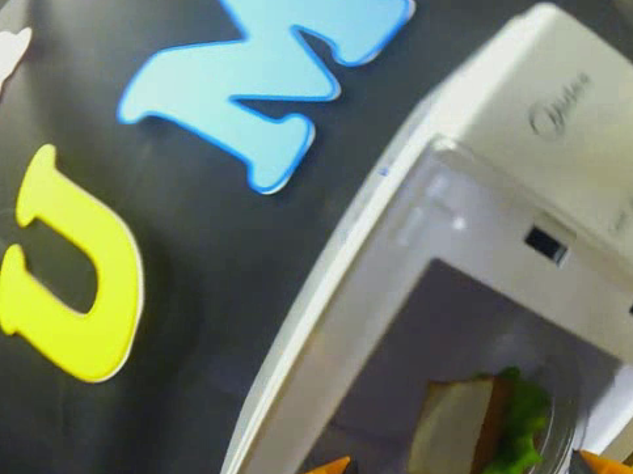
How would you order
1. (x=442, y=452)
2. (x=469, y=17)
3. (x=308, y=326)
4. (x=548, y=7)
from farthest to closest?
(x=469, y=17) > (x=442, y=452) > (x=308, y=326) > (x=548, y=7)

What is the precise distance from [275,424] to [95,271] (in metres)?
0.441

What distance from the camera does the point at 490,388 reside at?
265 mm

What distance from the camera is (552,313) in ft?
0.547

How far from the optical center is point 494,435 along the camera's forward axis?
248mm

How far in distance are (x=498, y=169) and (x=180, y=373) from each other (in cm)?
52.5

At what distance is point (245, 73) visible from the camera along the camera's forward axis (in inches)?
19.97

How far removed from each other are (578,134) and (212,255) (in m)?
0.457

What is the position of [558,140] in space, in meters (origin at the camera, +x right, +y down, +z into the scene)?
(0.080, -0.041, 0.124)

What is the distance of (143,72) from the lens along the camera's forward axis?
0.516 m

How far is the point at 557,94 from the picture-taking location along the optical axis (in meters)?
0.121

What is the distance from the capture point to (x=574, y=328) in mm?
168

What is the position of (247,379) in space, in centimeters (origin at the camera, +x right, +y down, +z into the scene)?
(-10.1, 20.2, 51.8)

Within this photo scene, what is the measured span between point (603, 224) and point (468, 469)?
8.66 inches

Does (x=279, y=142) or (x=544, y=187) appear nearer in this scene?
(x=544, y=187)

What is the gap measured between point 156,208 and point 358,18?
1.224 ft

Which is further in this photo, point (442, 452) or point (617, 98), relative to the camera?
point (442, 452)

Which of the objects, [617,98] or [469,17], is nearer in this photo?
[617,98]

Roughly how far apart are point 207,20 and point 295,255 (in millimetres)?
404

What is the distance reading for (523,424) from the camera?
0.801 feet

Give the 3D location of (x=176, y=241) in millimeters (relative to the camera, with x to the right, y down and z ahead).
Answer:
(-184, 1, 521)

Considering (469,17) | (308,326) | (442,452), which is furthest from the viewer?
(469,17)

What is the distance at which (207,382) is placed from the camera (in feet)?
1.716
